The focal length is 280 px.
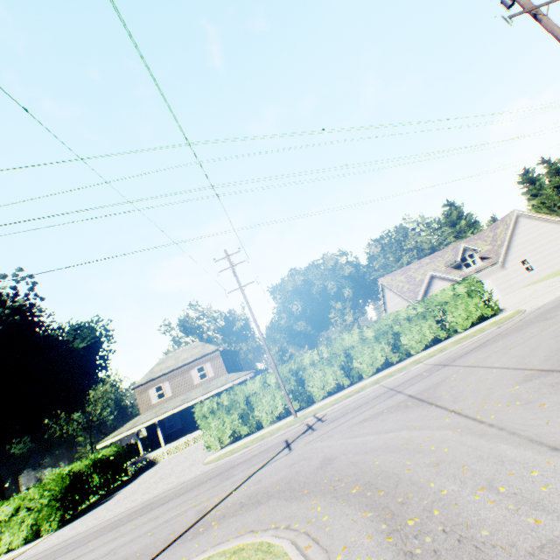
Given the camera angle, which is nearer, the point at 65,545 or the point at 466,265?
the point at 65,545

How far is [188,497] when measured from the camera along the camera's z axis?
1141 centimetres

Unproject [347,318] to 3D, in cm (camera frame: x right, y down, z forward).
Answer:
(1015, 570, 4191)

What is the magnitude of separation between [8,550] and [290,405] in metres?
19.4

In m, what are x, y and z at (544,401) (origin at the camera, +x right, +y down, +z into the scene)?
(5.83, 2.67, 6.16)

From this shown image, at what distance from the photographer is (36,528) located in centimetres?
1695

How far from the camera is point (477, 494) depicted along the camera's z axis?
4445mm

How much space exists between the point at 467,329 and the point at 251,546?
19.9m

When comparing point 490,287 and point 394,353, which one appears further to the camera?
point 490,287

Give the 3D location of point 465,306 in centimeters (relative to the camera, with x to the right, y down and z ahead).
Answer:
(1280, 184, 1928)

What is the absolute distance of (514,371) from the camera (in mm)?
8547

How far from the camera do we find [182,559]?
22.2 feet

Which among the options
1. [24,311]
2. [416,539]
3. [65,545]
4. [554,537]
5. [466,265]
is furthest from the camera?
[24,311]

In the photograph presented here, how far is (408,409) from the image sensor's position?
9.59 metres

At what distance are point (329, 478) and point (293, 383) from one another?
38.1ft

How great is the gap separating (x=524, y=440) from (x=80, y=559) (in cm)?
1465

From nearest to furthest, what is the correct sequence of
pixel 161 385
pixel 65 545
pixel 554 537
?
pixel 554 537, pixel 65 545, pixel 161 385

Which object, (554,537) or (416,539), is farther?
(416,539)

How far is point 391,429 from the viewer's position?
28.2ft

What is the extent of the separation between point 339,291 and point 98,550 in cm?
7253

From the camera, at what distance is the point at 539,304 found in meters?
16.8

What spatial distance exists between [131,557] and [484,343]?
16.2 m

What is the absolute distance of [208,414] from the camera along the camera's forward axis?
61.2 feet
